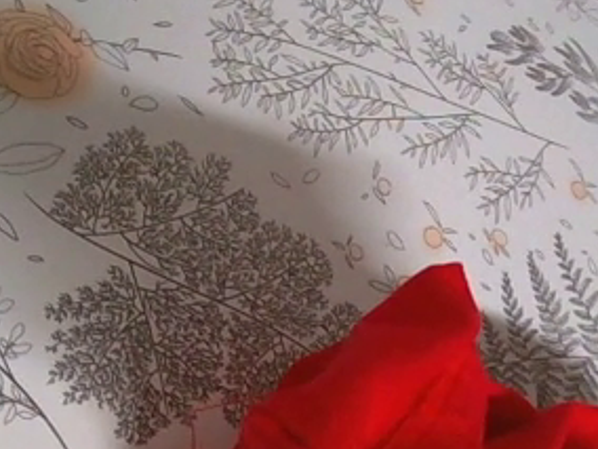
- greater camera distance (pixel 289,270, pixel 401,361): pixel 289,270
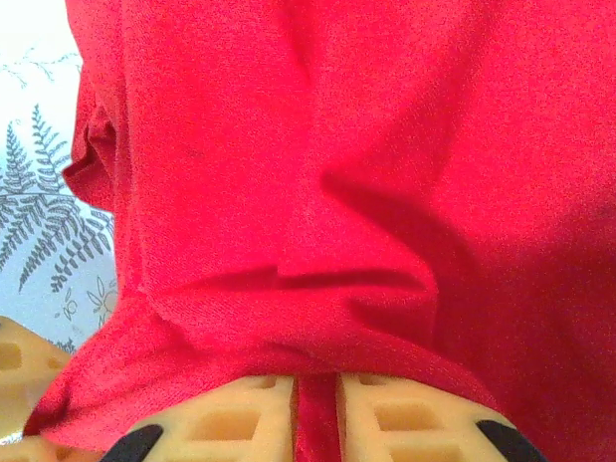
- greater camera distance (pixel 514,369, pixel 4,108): pixel 4,108
